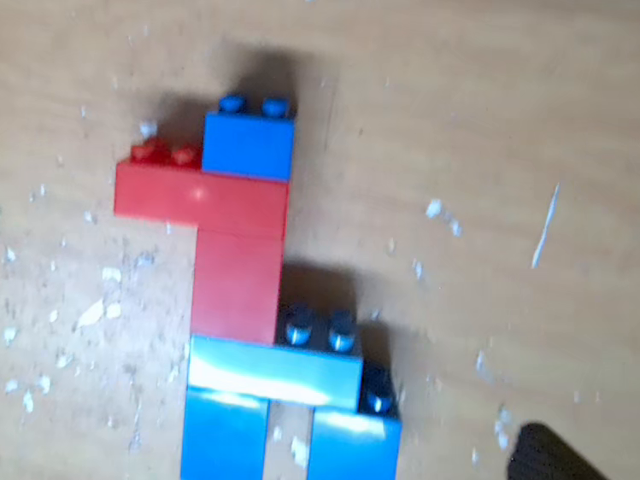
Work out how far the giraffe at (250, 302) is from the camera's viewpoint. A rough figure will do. Its depth is about 20 cm.
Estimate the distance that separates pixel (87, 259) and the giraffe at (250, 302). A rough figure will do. Estimated: 8 cm.
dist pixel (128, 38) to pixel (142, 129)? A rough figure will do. Around 3 cm, point to point.
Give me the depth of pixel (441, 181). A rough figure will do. Roughly 23 cm from the viewpoint.
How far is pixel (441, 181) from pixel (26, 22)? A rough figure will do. ~18 cm
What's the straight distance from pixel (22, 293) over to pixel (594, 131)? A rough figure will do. They're about 24 cm apart.
